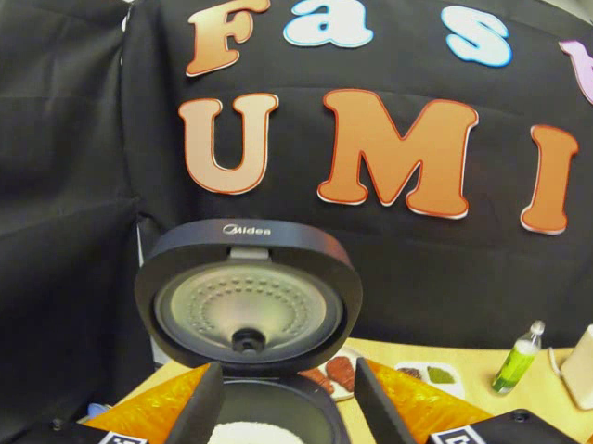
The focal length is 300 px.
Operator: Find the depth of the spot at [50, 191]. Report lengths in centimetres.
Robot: about 59.0 centimetres
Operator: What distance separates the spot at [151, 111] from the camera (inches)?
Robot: about 33.5 inches
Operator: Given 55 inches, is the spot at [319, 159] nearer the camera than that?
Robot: yes
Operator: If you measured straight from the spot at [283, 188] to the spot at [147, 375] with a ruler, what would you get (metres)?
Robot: about 1.068 metres
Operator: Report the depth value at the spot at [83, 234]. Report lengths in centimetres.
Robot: about 70.5 centimetres
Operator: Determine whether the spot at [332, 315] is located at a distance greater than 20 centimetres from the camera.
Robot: yes
